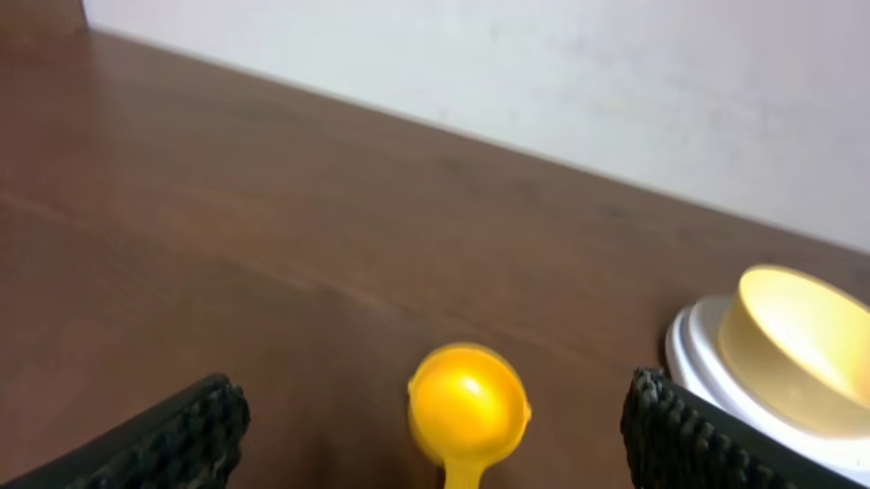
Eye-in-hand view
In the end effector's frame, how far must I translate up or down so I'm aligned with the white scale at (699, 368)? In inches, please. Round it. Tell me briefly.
You'd move 5in down.
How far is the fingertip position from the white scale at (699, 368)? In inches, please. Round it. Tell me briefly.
11in away.
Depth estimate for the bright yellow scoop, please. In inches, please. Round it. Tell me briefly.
It's roughly 10in from the lens.
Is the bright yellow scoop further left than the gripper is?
no
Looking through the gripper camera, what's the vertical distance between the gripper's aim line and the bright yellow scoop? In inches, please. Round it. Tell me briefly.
Estimate: 5in down.
